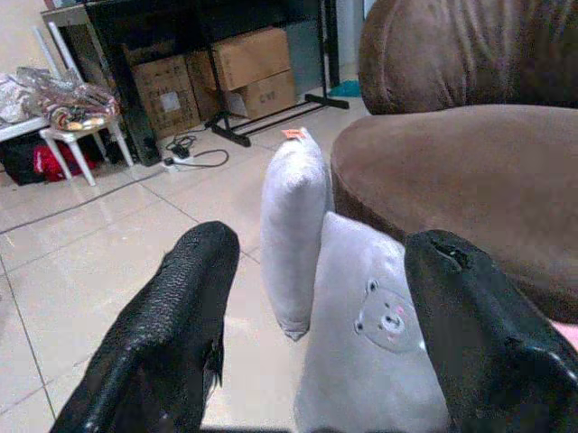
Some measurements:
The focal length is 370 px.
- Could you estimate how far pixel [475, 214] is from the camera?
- 474 mm
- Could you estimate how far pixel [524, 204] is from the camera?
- 461 mm
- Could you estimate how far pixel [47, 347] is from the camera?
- 908 mm
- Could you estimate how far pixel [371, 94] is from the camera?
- 833 mm
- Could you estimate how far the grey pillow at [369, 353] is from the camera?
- 443 mm
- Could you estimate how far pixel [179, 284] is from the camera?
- 67 mm
